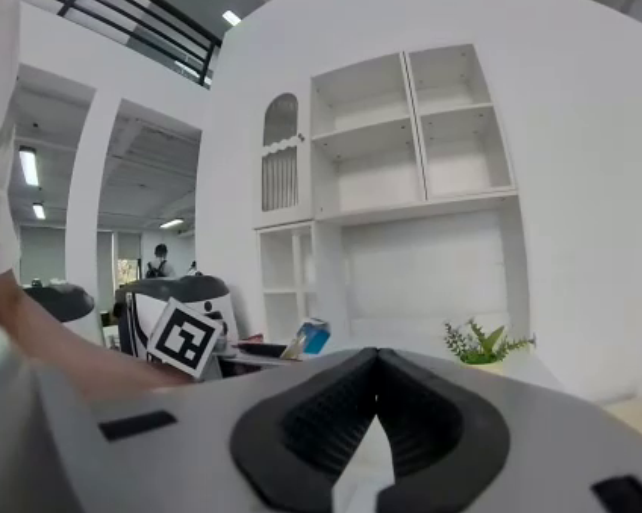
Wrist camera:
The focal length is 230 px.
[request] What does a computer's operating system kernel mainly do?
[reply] Manages hardware and system resources
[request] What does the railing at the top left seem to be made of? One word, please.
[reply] Metal
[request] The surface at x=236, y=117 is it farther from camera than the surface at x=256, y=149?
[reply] yep
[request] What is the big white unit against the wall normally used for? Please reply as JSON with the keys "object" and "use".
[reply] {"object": "shelving unit", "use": "storing and displaying things"}
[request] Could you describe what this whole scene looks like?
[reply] A wide-angle view looks past a gripper's black fingers toward a tall white wall with a white shelving unit that is mostly empty. A small green plant sits at the lower right, while on the left there is a bare arm, a tilted black-and-white square marker and some rounded grey and black equipment. Openings in the wall on the left show another room with ceiling lights and a person in the background.
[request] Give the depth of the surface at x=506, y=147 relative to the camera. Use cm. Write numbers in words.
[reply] fifty-one centimetres
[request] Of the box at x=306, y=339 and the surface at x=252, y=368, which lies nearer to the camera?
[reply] the surface at x=252, y=368
